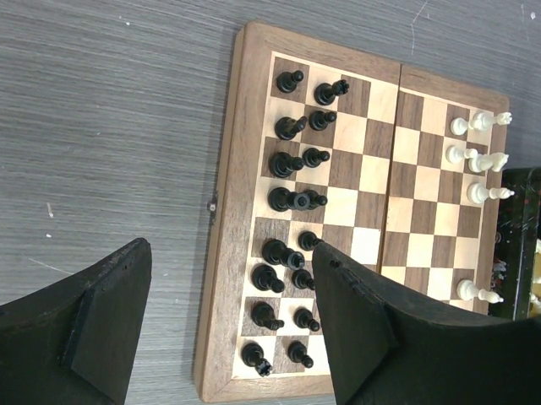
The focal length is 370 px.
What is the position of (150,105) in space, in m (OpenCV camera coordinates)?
(-0.089, -0.073, 0.264)

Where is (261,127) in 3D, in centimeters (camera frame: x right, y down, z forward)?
(-0.7, -5.6, 27.6)

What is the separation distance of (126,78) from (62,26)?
5.3cm

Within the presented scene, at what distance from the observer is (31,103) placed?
231mm

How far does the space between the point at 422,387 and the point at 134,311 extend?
9.3cm

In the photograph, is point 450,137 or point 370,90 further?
point 450,137

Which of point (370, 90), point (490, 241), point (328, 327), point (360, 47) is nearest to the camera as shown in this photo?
point (328, 327)

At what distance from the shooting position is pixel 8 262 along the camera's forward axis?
0.229 meters

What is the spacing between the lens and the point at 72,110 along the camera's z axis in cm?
24.2

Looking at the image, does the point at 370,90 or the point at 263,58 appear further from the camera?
the point at 370,90

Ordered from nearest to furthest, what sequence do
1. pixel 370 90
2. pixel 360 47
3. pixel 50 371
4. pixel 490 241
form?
pixel 50 371 → pixel 370 90 → pixel 360 47 → pixel 490 241

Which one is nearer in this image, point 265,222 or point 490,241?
point 265,222

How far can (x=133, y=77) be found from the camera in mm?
258

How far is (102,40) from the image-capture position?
0.815 feet

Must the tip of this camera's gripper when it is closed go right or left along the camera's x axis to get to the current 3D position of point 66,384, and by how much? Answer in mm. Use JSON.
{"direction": "left", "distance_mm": 27}

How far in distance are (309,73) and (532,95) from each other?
0.307 meters

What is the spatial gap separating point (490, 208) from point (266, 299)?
254mm

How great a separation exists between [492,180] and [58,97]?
15.65 inches

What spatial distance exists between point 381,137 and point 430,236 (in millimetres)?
105

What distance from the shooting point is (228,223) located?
10.56 inches

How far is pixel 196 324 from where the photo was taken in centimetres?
28.6

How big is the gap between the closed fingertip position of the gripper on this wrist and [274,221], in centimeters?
13.6

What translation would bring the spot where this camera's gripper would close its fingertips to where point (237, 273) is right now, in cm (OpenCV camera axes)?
(-0.8, 3.5, 12.5)

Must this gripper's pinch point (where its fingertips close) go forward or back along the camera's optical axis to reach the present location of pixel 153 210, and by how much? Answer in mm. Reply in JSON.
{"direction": "forward", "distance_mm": 120}

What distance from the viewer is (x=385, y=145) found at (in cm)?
32.4

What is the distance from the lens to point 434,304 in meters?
0.085

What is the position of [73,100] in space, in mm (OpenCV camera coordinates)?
(-137, -71, 242)
